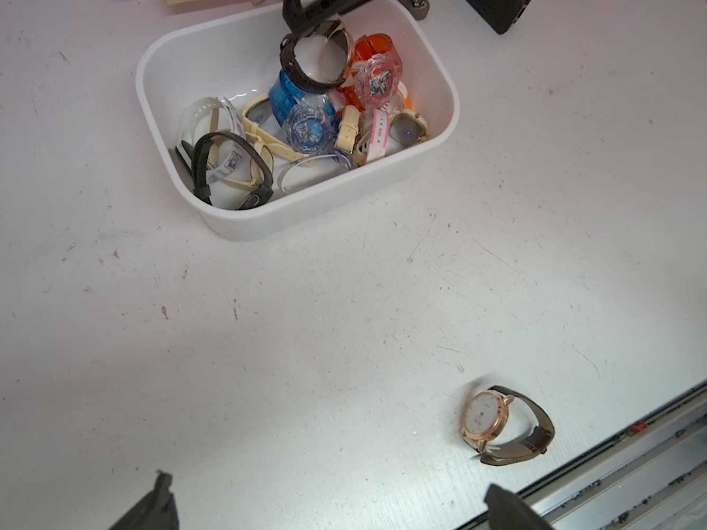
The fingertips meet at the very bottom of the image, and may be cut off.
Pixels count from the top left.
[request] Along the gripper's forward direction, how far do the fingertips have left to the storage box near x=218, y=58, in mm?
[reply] 309 mm
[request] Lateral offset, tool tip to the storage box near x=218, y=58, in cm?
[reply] Left 9.6 cm
